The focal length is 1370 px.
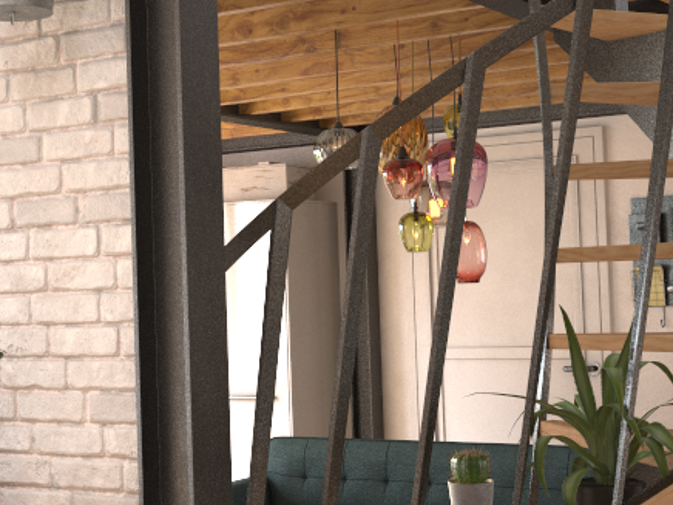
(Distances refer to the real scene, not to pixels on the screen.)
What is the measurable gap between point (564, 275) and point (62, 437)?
15.7 ft

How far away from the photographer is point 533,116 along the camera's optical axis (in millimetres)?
7392

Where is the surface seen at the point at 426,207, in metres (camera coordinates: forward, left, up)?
(5.16, -0.34, 0.17)

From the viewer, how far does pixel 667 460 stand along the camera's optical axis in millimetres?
2910

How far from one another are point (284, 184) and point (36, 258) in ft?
15.6

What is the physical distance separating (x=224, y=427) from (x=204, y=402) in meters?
0.09

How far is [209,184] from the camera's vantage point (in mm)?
2758

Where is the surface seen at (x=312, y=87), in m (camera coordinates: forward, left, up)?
(6.22, 0.11, 0.75)

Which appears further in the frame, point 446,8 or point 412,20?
point 412,20

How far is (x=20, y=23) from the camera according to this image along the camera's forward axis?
304 centimetres

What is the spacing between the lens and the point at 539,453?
8.94ft

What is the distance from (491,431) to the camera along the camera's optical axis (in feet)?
24.9

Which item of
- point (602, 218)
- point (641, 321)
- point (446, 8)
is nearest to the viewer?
point (641, 321)

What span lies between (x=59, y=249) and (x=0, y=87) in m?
0.41

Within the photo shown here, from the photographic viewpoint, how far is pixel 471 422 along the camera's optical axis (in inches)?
301

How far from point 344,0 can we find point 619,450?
7.82ft

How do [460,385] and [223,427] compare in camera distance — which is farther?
[460,385]

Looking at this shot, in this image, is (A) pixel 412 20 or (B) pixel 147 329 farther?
(A) pixel 412 20

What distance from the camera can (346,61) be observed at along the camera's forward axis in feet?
18.6

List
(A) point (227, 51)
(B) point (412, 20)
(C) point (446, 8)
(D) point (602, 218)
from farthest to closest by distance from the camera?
(D) point (602, 218)
(A) point (227, 51)
(B) point (412, 20)
(C) point (446, 8)

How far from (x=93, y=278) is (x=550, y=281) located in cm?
97

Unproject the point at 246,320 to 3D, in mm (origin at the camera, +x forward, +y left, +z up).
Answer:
(7744, 513, -384)

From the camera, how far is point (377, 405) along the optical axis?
25.9 feet
